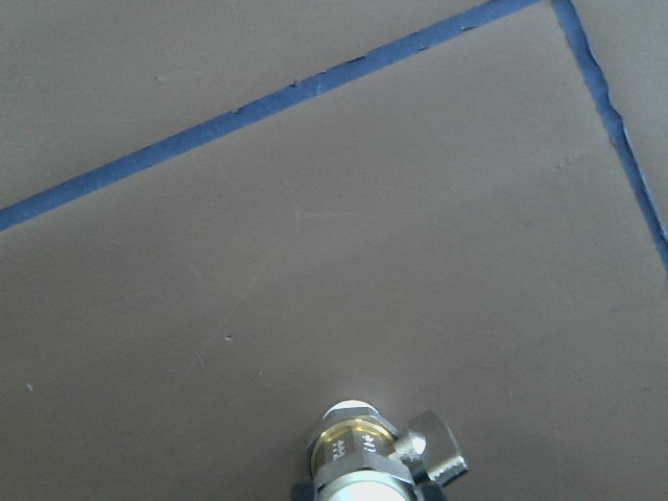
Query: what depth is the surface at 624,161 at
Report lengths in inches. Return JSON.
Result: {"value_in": 9.2}
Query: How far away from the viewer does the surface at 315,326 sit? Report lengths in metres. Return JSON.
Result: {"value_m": 0.237}
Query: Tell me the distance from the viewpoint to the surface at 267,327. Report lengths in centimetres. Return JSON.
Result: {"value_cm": 23.7}
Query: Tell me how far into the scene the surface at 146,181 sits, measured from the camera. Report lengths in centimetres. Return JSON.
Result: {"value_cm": 23.8}
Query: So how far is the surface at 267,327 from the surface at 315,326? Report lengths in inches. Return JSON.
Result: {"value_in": 0.9}
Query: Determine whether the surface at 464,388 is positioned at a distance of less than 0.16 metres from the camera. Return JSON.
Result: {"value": false}
